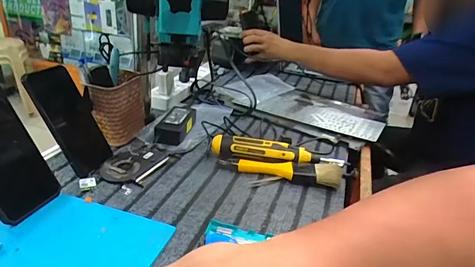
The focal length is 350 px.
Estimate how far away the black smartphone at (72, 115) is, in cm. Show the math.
Edge pixels: (39, 70), (98, 168)
Real span parallel to the image plane ≈ 16.7 cm
Span in the image = √((98 - 39)² + (168 - 70)²) = 114 px
Distance from the camera = focal length · real span / span in the image = 350 · 16.7 / 114 = 51.3 cm
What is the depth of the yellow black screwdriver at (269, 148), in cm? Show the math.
Edge pixels: (212, 151), (343, 160)
Real span parallel to the image plane ≈ 21.2 cm
Span in the image = √((343 - 212)² + (160 - 151)²) = 131 px
Distance from the camera = focal length · real span / span in the image = 350 · 21.2 / 131 = 56.6 cm
